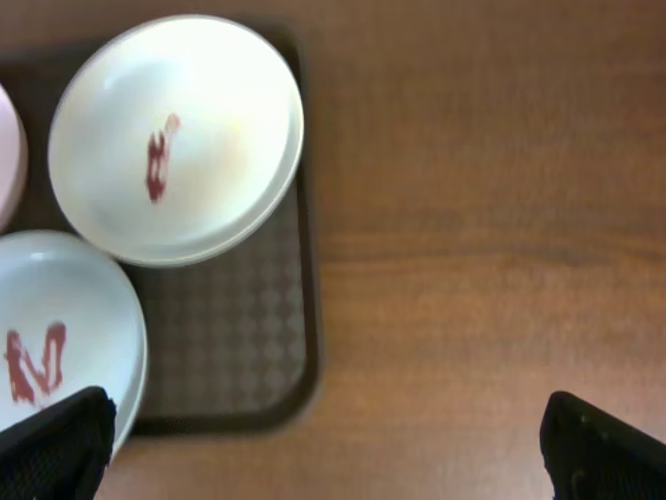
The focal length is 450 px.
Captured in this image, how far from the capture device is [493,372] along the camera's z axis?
0.934 ft

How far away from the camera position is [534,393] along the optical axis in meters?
0.280

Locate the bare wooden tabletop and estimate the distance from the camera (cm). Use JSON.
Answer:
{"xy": [537, 209], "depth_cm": 30.5}

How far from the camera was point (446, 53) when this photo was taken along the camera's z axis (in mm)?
337

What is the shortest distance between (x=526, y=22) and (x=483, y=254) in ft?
0.598

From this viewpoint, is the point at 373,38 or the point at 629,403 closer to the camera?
the point at 629,403

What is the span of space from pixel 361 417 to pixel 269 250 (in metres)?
0.125

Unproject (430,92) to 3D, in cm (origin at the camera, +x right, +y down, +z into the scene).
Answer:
(7.2, -11.5, 33.0)

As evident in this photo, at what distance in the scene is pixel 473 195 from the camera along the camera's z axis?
31.1 centimetres

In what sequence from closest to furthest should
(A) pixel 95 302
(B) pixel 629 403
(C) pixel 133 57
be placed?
(B) pixel 629 403
(A) pixel 95 302
(C) pixel 133 57

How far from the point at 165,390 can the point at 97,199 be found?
0.485ft

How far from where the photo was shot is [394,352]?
0.292 m

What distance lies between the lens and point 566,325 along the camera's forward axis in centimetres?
28.7

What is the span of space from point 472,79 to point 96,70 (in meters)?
0.282

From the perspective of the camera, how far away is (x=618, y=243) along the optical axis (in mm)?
295

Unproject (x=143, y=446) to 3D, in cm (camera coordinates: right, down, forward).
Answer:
(-12.5, 12.9, 29.2)

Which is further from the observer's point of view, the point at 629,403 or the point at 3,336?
the point at 3,336

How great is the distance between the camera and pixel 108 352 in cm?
29.7
